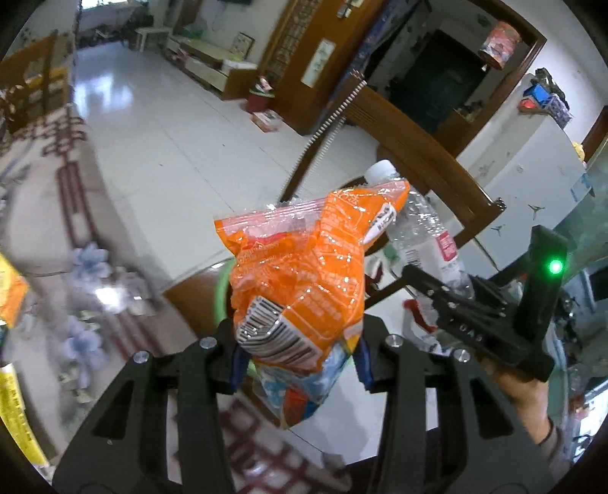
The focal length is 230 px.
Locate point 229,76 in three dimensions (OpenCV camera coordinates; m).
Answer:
(-0.720, -1.600, 1.826)

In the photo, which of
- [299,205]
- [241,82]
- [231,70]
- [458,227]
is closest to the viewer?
[299,205]

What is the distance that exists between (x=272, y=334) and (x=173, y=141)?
177.0 centimetres

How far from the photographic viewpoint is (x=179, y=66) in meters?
2.118

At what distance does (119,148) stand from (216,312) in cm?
159.1

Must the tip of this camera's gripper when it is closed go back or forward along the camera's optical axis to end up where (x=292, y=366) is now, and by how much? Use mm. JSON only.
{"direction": "back", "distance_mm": 55}

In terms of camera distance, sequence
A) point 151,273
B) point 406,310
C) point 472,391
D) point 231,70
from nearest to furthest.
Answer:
1. point 472,391
2. point 151,273
3. point 406,310
4. point 231,70

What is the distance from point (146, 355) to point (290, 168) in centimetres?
177.6

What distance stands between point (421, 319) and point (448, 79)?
11.495 feet

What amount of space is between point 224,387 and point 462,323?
0.502ft

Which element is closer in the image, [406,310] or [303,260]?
[303,260]

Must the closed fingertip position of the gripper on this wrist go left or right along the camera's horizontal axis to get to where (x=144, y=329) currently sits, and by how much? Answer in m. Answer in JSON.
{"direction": "left", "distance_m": 0.159}

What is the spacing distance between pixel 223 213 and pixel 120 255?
106.6 centimetres

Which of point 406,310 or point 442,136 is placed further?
point 442,136

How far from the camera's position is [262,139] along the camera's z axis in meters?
1.829

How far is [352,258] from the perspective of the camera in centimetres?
8.4

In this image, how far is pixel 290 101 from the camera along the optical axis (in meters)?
1.984

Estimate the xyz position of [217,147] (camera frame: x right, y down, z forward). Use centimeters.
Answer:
(-61.9, -66.6, 154.4)

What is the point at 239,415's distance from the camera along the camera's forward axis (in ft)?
0.576

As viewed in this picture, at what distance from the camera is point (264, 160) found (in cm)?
166.7

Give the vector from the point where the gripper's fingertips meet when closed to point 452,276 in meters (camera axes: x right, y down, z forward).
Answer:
(0.135, 0.000, 0.047)

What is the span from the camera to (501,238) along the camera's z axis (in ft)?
3.158

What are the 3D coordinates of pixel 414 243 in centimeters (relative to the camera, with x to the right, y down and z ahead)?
(10.2, 0.5, 19.6)

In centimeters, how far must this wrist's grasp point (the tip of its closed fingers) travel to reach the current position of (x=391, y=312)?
138.6

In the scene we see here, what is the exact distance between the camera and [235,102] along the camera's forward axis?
2.072 m

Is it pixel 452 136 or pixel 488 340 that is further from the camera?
pixel 452 136

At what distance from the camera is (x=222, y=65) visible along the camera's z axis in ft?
6.000
